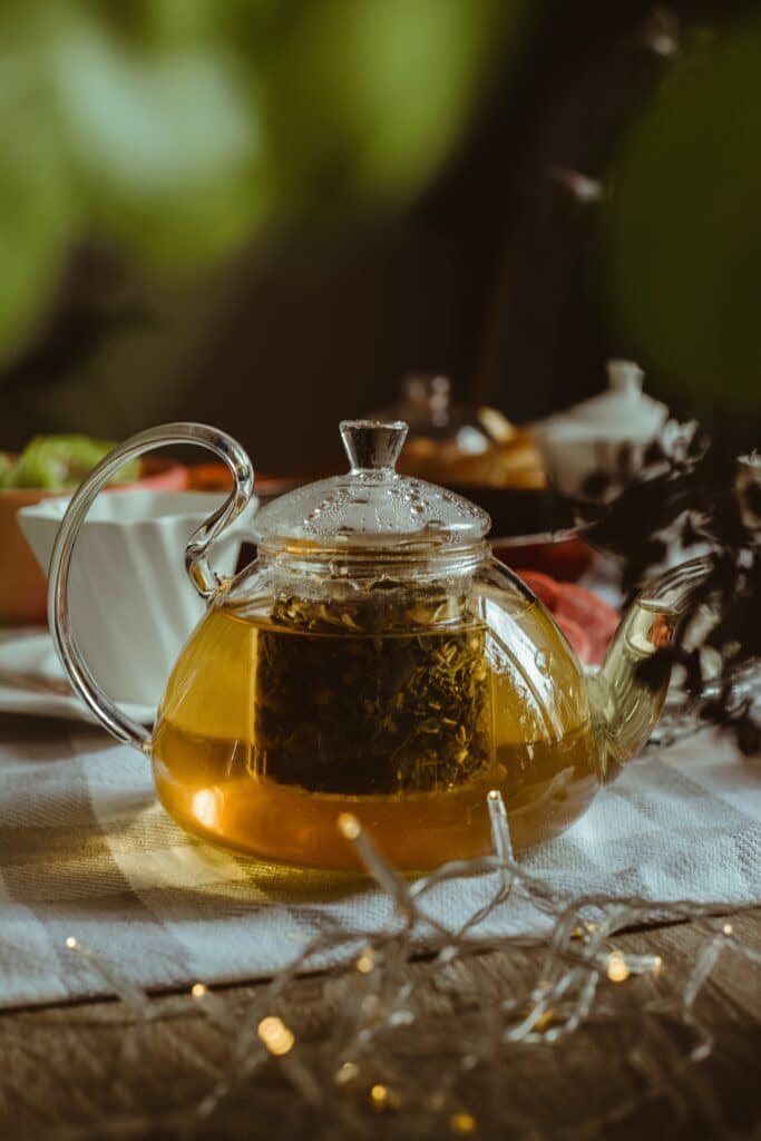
**Quick one: is the glass teapot at x=373, y=671 under 40 centimeters wide? Answer yes or no.**
Yes.

**What's the distance to the teapot handle at x=192, y=556 from the camera position?**
58.7 centimeters.

**Find the real distance, not the image one, between the teapot handle at x=192, y=556 and the teapot lid at x=370, y=503.**
6.5 centimeters.

**Please tell me the depth of the fluted white cup at x=135, y=582 as seen from the camera.**
70.0 centimeters.

**How wide does the hand have to open to take the fluted white cup at x=135, y=582?**
8.1 centimeters.

**Estimate the teapot handle at x=192, y=556's real width, not how big it looks in the image.**
5.3 centimeters.

**Need the teapot lid at x=370, y=503's length.**
7.0 centimeters.

